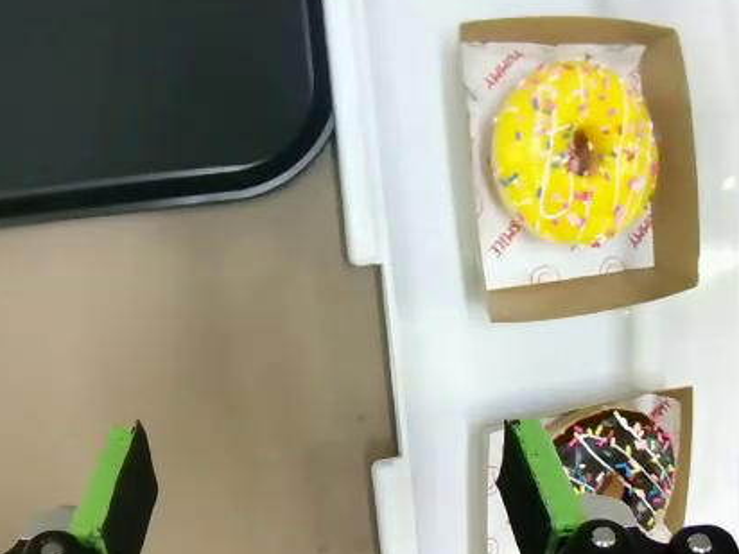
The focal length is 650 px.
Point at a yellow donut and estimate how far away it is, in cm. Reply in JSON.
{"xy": [573, 138], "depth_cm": 30.0}
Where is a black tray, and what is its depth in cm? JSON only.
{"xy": [83, 20], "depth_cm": 28.6}
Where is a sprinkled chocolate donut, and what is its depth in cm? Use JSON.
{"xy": [616, 452], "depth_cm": 30.9}
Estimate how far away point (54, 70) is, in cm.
28.5
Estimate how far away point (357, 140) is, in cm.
29.2
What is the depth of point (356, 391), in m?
0.32
